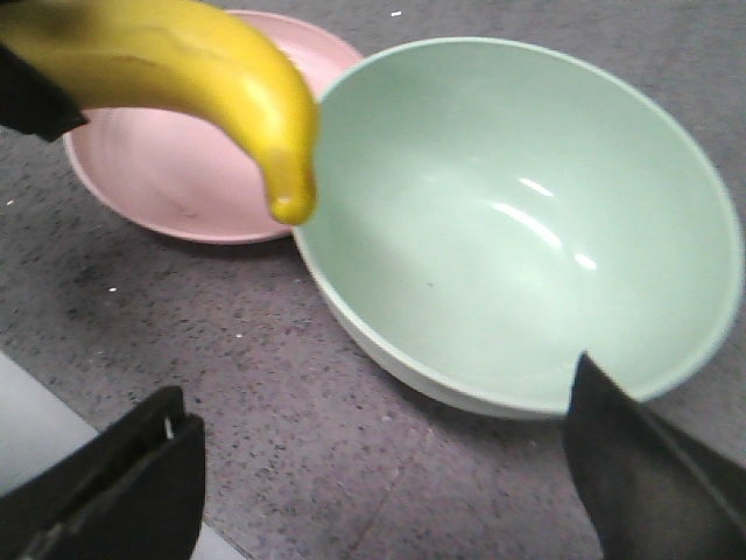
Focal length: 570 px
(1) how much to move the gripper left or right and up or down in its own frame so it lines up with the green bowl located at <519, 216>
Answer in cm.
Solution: Go 8.5 cm right and 2.2 cm down.
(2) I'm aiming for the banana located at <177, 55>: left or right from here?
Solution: For the banana located at <177, 55>, it's left.
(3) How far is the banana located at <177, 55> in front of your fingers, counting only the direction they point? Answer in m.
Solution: The banana located at <177, 55> is 0.117 m ahead.
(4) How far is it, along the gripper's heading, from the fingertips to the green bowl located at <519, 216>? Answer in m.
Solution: 0.236 m in the pointing direction.
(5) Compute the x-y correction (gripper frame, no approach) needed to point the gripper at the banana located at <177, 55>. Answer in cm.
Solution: Shift 7.1 cm left and 6.9 cm up.
